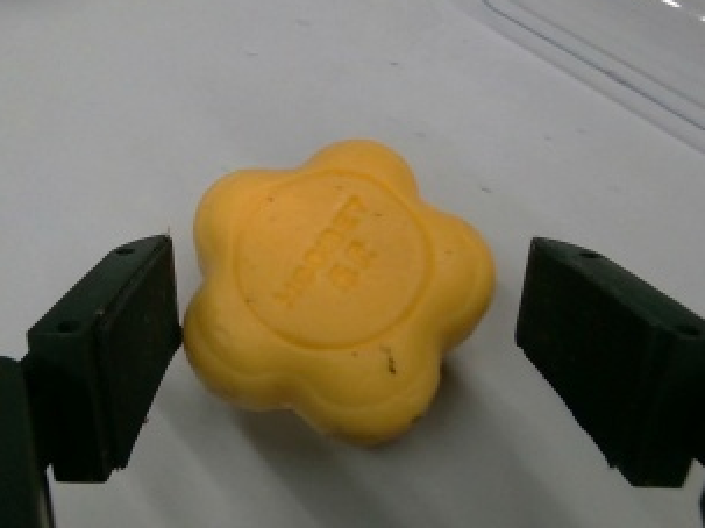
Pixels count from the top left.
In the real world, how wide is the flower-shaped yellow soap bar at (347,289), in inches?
Looks like 2.3 inches.
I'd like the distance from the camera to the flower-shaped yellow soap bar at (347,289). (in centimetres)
Its depth is about 9.4 centimetres.
